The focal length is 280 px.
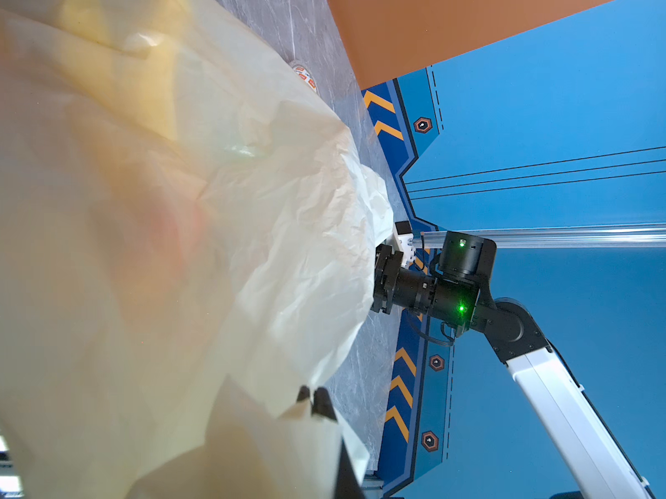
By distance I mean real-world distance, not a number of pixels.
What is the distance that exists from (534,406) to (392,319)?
48.9cm

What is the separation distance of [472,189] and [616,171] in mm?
300

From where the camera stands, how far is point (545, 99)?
621 mm

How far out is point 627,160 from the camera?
68.7 cm

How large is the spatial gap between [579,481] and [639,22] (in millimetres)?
655

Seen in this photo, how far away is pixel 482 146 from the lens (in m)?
0.745

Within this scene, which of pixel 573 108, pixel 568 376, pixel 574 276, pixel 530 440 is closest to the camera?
pixel 568 376

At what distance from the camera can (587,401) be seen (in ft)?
1.159

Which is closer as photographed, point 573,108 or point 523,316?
point 523,316

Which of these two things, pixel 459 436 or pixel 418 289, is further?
pixel 459 436

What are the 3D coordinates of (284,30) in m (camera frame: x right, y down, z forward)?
(-0.076, -0.320, 0.427)

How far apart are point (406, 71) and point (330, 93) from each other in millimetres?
213

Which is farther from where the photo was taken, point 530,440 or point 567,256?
point 567,256

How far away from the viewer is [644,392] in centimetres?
68.4

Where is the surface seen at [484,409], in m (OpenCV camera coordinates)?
(0.400, 0.398, 0.783)

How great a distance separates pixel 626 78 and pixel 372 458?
927 millimetres

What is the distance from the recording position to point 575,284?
842 millimetres

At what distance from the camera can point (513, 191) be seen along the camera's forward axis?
837 millimetres

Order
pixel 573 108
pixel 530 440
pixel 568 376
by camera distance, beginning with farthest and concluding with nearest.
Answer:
pixel 530 440
pixel 573 108
pixel 568 376

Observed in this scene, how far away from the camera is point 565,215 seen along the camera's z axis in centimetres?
85.9

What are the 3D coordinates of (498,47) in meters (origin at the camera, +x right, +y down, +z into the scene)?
(0.320, -0.369, 0.563)

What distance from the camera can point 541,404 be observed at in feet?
1.185

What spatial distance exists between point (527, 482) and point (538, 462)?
1.98 inches
